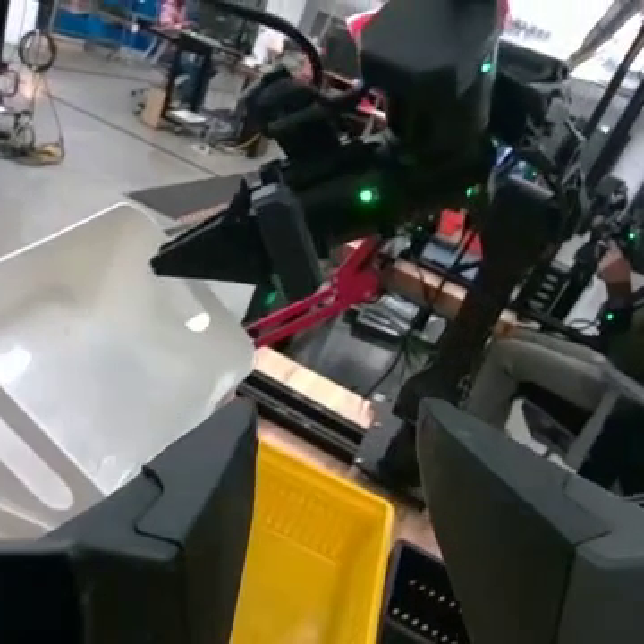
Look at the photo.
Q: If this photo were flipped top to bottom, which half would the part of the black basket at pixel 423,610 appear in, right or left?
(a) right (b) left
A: a
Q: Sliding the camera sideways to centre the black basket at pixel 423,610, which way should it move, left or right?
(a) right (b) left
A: a
